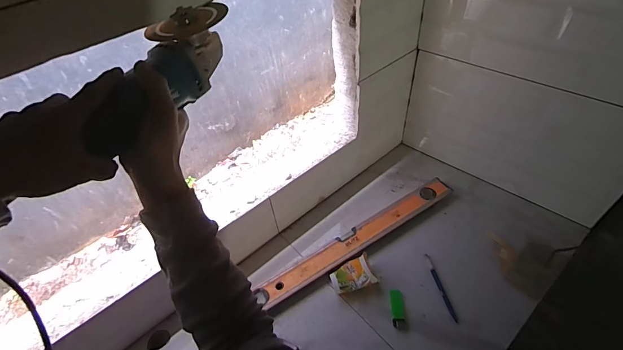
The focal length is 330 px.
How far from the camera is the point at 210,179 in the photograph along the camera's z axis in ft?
7.509

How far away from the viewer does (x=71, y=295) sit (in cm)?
60.9

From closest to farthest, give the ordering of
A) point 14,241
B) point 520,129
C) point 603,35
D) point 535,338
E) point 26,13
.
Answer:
point 26,13
point 603,35
point 520,129
point 535,338
point 14,241

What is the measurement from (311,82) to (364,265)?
1978 mm

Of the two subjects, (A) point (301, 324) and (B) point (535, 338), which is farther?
(B) point (535, 338)

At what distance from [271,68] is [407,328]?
1883 mm

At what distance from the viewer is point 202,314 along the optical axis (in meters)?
0.387

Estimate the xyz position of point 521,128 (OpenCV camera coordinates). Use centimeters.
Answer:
(47.1, -10.4, 74.0)

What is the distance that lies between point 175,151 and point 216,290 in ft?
0.552

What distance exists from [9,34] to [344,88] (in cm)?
59.2

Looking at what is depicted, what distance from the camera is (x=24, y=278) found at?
186.6 cm

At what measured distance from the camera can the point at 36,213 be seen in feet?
5.753

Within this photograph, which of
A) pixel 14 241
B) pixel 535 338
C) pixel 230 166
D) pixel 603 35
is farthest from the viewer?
pixel 230 166

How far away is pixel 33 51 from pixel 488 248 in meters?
0.845

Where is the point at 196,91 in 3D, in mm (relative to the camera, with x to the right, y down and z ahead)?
(-141, -102, 405)

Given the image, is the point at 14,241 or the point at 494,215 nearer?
the point at 494,215

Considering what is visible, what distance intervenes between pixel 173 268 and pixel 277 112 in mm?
2124

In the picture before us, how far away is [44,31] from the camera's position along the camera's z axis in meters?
0.335

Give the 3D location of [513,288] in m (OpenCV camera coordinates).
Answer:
(0.411, 0.230, 0.672)

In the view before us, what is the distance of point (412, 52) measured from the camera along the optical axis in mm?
783

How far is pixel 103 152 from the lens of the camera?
12.91 inches

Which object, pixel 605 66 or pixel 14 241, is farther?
pixel 14 241

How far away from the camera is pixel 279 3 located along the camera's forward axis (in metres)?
1.974
